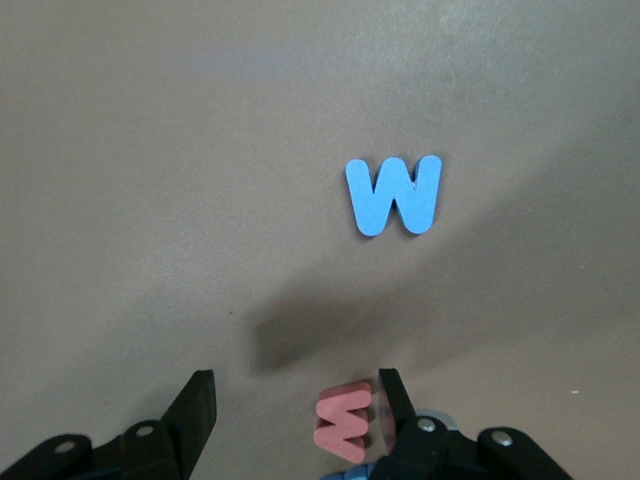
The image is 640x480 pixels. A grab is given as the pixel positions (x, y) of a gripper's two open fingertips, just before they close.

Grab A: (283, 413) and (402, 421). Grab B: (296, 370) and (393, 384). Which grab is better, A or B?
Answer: A

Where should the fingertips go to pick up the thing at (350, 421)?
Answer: [[293, 413], [389, 424]]

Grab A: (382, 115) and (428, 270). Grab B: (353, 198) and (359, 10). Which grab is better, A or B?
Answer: A

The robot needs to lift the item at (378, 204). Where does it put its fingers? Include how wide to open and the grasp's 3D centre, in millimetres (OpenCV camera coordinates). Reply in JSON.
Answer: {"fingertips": [[391, 256], [392, 131]], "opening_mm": 53, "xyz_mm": [30, -20, 165]}

